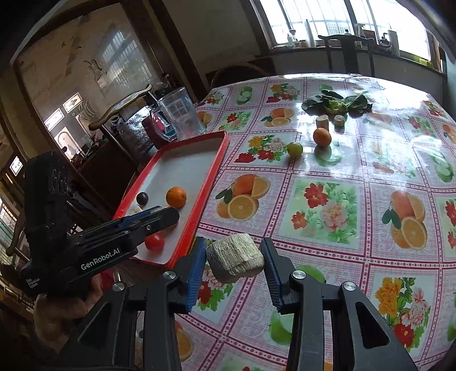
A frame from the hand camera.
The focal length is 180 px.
Is the white chunk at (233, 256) farther from the camera than the orange at (176, 196)? Pick farther if so, closer if not.
A: farther
B: closer
B: closer

Going by the image alone, is the white chunk on the right or the left of the red tomato at (154, 242)?
A: left
B: right
B: right

Does moving the white chunk to where the red tomato at (154, 242) is mean moving it farther from the camera or closer to the camera?
A: farther
B: closer
A: farther

Does the red tomato at (154, 242) need to move down or up in the image so that it reaches the green fruit at (295, 149)?
A: down
B: up
B: up

right or left: where does the green fruit at (295, 149) have to go to get to the orange at (176, 196)?
A: right
B: left
B: left

Versus the white chunk, is the green fruit at (295, 149) closer or farther in camera depth?
A: closer
B: farther
B: farther

